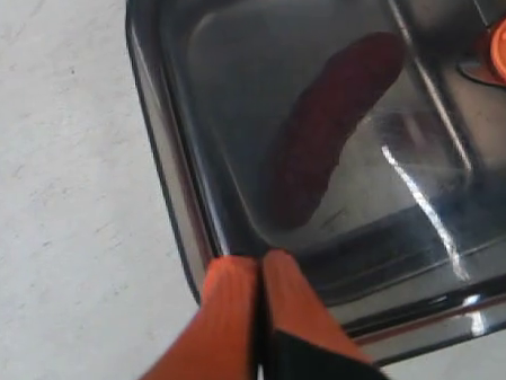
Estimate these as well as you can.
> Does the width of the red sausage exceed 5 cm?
No.
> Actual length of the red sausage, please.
About 9.3 cm.
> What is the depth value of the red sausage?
Close to 23.7 cm.
